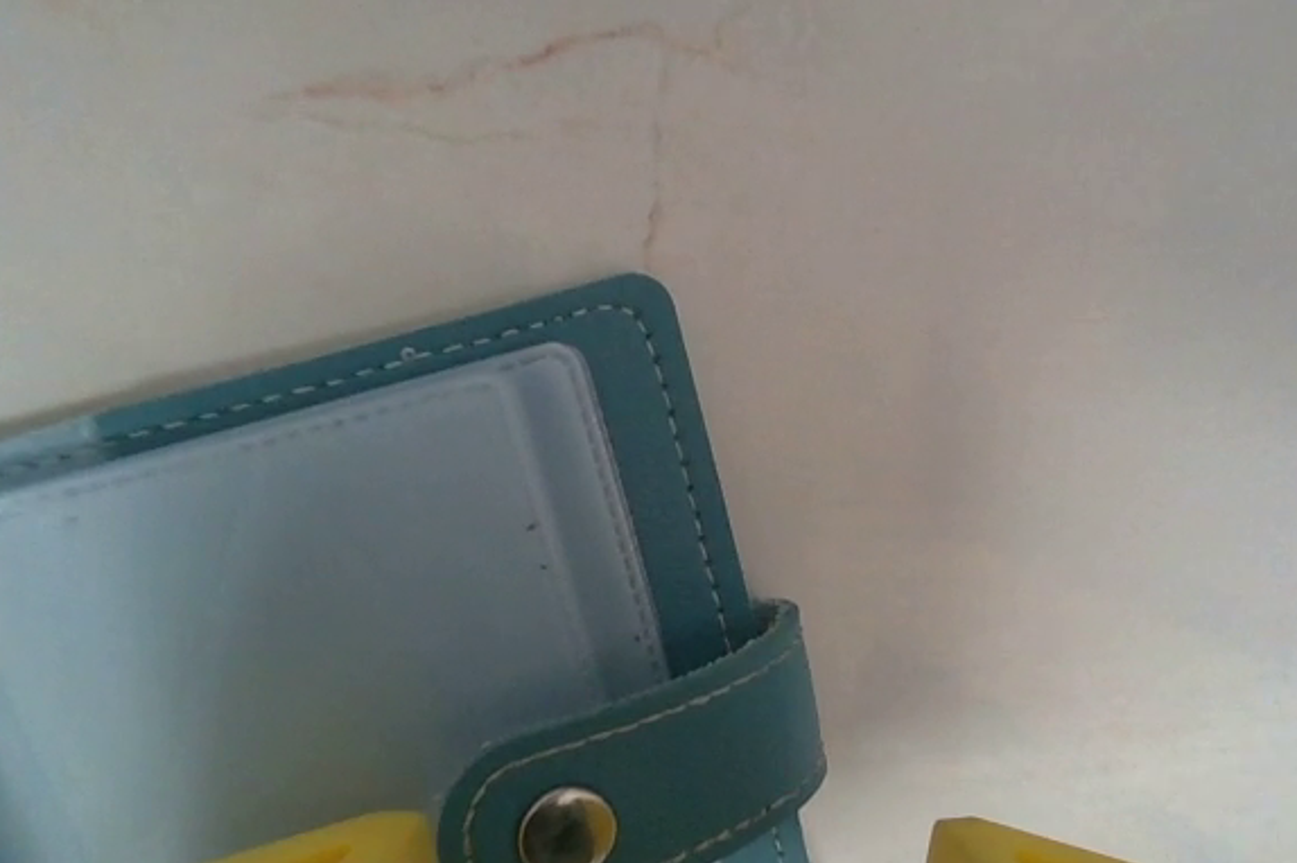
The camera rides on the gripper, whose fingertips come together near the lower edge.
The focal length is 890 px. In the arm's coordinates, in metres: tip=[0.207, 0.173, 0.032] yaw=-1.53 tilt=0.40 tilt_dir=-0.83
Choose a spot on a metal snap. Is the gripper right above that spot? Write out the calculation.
Metal snap: pixel (568, 830)
Where the gripper would land: (684, 859)
Gap right in the picture ≈ -0.013 m
Gap up in the picture ≈ 0.007 m
Picture right, in the arm's axes = (cos(yaw), sin(yaw)) = (cos(-1.53), sin(-1.53)) = (0.041, -0.999)
Picture up, in the arm's axes = (-sin(yaw), cos(yaw)) = (0.999, 0.041)
Move = gap right × picture right + gap up × picture up = -0.013 × (0.041, -0.999) + 0.007 × (0.999, 0.041) = (0.006, 0.013) m
Target = tip + move = (0.207, 0.173) + (0.006, 0.013) = (0.213, 0.186) m
Length of the move = √(0.006² + 0.013²) = 0.014 m
Lined up (within 0.02 m)? 0.014 < 0.02, so yes
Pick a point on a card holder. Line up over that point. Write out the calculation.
Card holder: pixel (421, 565)
Where the gripper would land: (684, 859)
Gap right in the picture ≈ -0.025 m
Gap up in the picture ≈ 0.029 m
Picture right, in the arm's axes = (cos(yaw), sin(yaw)) = (cos(-1.53), sin(-1.53)) = (0.041, -0.999)
Picture up, in the arm's axes = (-sin(yaw), cos(yaw)) = (0.999, 0.041)
Move = gap right × picture right + gap up × picture up = -0.025 × (0.041, -0.999) + 0.029 × (0.999, 0.041) = (0.028, 0.026) m
Target = tip + move = (0.207, 0.173) + (0.028, 0.026) = (0.235, 0.199) m
Length of the move = √(0.028² + 0.026²) = 0.038 m
Lined up to begin with (within 0.02 m)? 0.038 ≥ 0.02, so no
